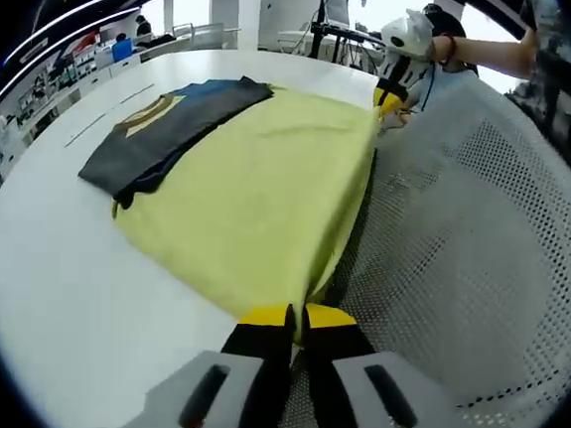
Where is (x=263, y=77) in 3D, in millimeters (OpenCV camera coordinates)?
(-52, -304, 398)

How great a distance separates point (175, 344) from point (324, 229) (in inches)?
5.38

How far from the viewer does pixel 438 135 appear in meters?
0.160

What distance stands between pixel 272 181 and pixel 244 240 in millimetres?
68

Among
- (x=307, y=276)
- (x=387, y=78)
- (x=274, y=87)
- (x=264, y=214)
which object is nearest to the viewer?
(x=307, y=276)

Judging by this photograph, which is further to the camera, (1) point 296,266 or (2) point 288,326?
(1) point 296,266

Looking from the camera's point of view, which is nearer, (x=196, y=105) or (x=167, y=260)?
(x=167, y=260)

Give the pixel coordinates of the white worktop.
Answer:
[57,280]

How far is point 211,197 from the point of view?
0.179 m

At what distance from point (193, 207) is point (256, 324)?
0.122 meters

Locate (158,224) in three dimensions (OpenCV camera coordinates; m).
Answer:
(-0.106, 0.009, 0.152)

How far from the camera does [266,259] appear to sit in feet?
0.469

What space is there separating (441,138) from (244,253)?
0.211m

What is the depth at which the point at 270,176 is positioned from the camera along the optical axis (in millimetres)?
199

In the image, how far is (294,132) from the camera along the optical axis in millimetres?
251

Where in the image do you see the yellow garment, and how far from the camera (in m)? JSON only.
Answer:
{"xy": [255, 192], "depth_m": 0.185}

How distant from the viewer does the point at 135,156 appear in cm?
20.1

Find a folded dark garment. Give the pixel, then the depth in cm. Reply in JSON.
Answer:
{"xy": [166, 126], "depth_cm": 24.2}

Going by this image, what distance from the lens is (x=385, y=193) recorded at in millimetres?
197

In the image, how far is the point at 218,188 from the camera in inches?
7.31
